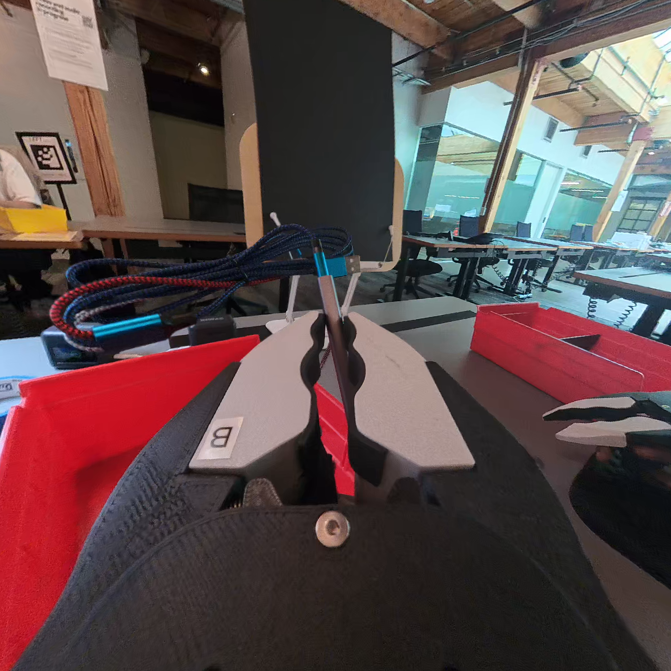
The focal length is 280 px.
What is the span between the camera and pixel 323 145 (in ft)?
1.654

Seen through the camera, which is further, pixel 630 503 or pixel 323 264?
pixel 630 503

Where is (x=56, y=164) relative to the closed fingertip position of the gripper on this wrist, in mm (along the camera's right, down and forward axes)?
(-1983, -1208, 1844)

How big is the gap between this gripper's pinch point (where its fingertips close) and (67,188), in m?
3.577

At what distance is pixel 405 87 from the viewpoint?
4.819 metres

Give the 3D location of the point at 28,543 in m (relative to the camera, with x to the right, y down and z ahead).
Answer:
(-0.178, 0.121, 0.163)

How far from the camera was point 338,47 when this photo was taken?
1.634 feet

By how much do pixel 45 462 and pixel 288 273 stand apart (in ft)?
0.796

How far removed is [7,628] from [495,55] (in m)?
6.064

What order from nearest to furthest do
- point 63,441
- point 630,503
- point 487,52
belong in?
point 63,441 < point 630,503 < point 487,52

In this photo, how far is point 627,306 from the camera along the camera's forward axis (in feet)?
12.805

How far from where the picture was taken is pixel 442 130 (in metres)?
4.986

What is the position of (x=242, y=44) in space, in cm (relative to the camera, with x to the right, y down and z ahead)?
(-130.9, -409.9, 397.1)

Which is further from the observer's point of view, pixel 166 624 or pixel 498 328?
pixel 498 328

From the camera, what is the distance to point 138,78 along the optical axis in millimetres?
4840

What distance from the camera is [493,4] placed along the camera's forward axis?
3556 mm

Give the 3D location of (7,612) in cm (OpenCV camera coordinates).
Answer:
(-15.1, 12.7, 12.9)

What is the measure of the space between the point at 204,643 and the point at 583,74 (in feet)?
22.751

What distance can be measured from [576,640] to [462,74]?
20.673ft

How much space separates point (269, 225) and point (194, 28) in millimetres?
6346

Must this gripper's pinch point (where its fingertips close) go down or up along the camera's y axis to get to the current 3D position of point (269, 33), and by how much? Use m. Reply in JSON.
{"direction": "up", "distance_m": 0.468}

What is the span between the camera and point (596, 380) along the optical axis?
0.428m

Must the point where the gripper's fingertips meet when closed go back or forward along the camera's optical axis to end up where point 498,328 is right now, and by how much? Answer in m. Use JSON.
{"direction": "forward", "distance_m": 0.407}

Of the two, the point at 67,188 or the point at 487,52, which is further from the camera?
the point at 487,52

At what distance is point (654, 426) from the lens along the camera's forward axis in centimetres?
27.7

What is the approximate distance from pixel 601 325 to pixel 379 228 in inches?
19.46

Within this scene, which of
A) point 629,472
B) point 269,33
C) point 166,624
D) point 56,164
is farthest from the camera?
point 56,164
